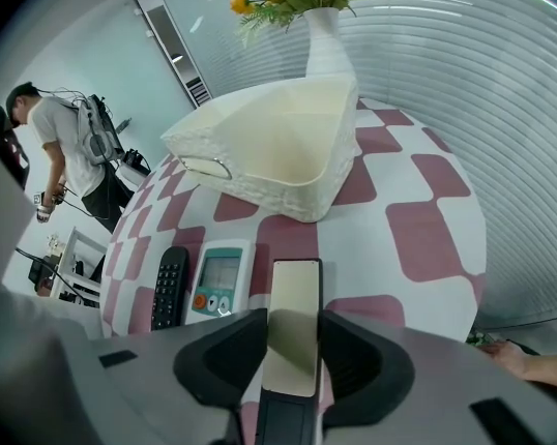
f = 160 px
Input: How far is the black remote at <171, 287> from me, looking through this camera? Report lengths in cm.
Output: 14.7
Input: Can you estimate how far the point at <403, 293> is from the cream storage basket at <313, 198>? Report lengths in cm.
Output: 10.8
Input: What's the range from the camera to the cream storage basket at <313, 198>? Report lengths in cm.
Output: 12.6
Input: please estimate depth for the white remote at <220, 280>
Report lengths in cm.
Output: 13.3
Input: Can you see whether the point at <403, 293> or the point at <342, 152> is farther from the camera?
Output: point at <342, 152>
